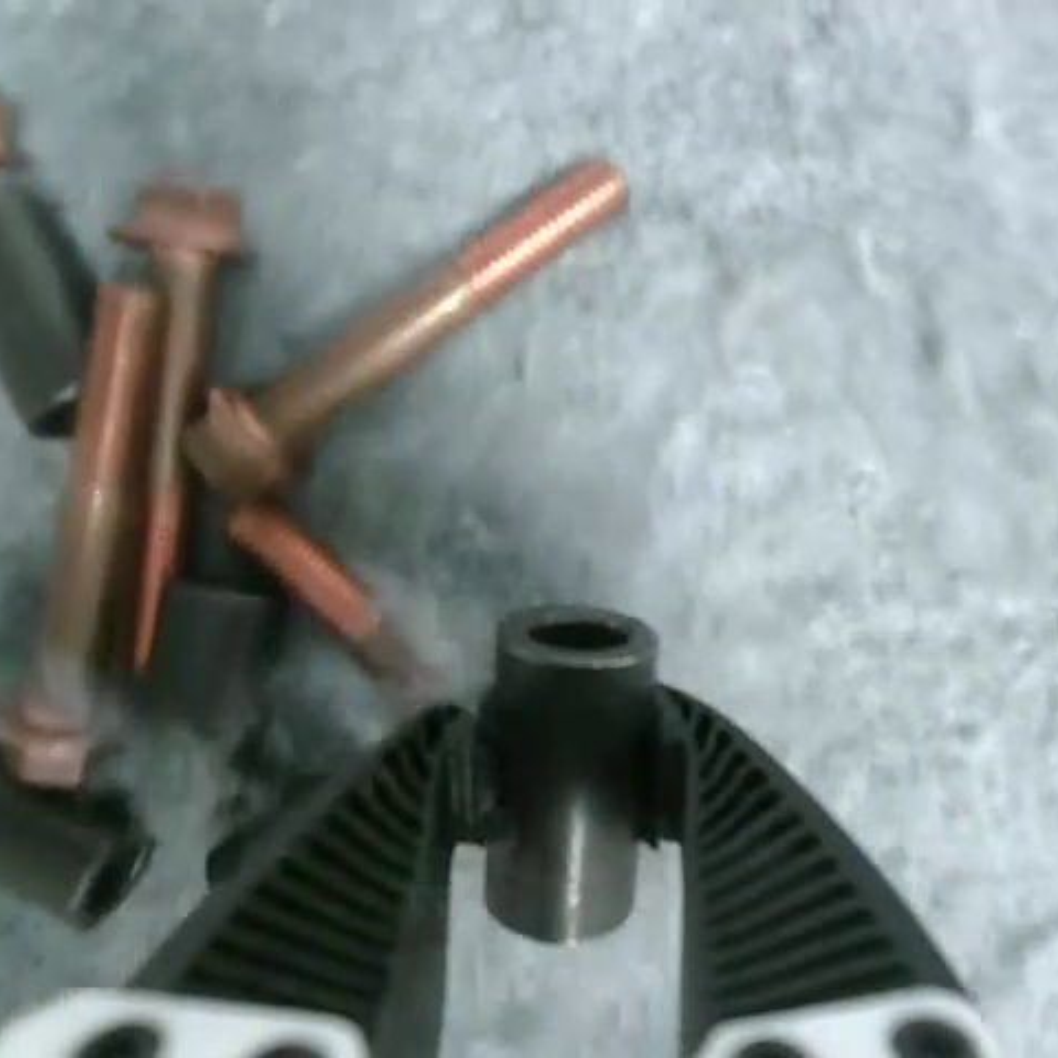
**Question:** Teleop here, how wide is the sleeve so I can set the jaws? Give it in inches. Tell me briefly.
**Answer:** Edge to edge, the sleeve spans 0.8 in.

**Question:** Please, the length of the sleeve? Give it in inches. Tell me briefly.
**Answer:** The actual length of the sleeve is close to 1.6 in.

